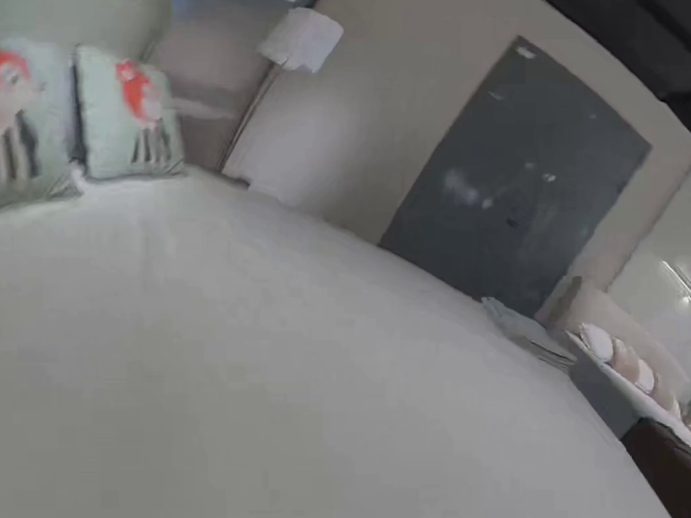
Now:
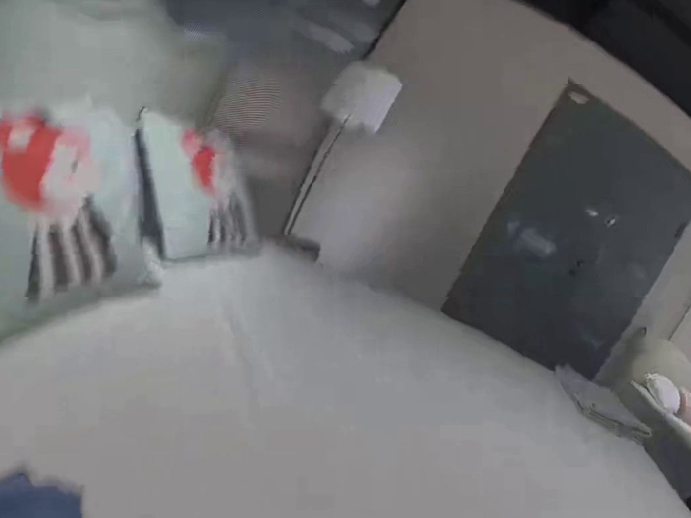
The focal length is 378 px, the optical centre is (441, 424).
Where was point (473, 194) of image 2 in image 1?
[412, 139]
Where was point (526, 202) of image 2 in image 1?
[465, 149]
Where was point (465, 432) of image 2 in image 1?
[370, 326]
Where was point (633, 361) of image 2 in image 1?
[567, 309]
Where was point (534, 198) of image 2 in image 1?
[474, 146]
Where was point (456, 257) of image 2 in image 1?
[391, 201]
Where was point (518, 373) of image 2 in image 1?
[440, 296]
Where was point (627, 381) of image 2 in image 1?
[561, 328]
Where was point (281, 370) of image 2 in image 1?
[184, 260]
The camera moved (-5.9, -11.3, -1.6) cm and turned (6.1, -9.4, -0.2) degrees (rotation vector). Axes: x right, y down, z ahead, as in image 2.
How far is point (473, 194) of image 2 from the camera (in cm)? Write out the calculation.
Same point in image 1: (412, 139)
Lens distortion: too large to triangulate
Estimated depth ≈ 241.6 cm
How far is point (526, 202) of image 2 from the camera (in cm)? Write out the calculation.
Same point in image 1: (465, 149)
Lens distortion: too large to triangulate
Estimated depth ≈ 243.9 cm
